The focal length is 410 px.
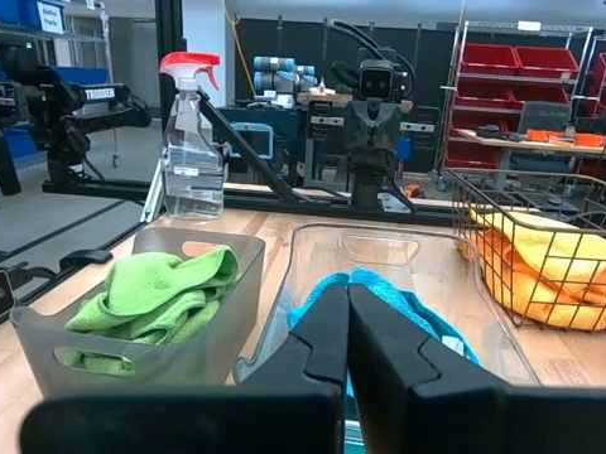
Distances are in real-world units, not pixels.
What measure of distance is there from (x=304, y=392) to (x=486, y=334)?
0.444 m

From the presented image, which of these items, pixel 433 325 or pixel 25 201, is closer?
pixel 433 325

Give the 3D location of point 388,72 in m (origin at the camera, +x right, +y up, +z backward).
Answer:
(0.118, 0.214, -0.564)

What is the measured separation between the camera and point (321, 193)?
0.846 metres

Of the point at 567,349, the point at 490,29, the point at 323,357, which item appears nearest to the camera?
the point at 323,357

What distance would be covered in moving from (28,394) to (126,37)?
16.241ft

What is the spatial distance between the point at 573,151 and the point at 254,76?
228.3 centimetres

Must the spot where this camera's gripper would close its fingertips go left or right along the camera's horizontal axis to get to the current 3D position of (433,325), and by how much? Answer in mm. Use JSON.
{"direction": "right", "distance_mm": 94}

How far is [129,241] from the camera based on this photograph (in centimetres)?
60.7

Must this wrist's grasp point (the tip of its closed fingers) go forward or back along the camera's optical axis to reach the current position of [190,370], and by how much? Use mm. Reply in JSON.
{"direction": "forward", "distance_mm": 167}

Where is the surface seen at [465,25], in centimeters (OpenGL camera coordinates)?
(168.4, 209.1, -420.6)

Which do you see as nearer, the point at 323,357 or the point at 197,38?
the point at 323,357

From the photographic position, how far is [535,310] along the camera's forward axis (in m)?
0.435

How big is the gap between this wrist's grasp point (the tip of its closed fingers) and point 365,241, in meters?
0.550

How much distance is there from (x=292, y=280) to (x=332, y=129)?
0.249 meters

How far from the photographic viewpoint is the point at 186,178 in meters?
0.719

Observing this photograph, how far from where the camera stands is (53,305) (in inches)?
17.20

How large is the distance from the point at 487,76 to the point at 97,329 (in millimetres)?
4697

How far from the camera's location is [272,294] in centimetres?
48.2

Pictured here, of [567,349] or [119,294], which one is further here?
[567,349]

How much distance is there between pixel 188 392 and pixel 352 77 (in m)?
0.661

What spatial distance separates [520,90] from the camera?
4.220 meters

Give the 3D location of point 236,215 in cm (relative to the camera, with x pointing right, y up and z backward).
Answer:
(-12.0, 2.2, -74.5)

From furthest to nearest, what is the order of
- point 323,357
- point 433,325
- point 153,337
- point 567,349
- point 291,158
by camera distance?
point 291,158
point 567,349
point 433,325
point 153,337
point 323,357

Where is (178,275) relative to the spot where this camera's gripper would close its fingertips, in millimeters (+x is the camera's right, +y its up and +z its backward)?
(-117, -22, -237)

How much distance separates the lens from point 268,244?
628 millimetres

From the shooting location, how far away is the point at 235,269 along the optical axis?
38.0cm
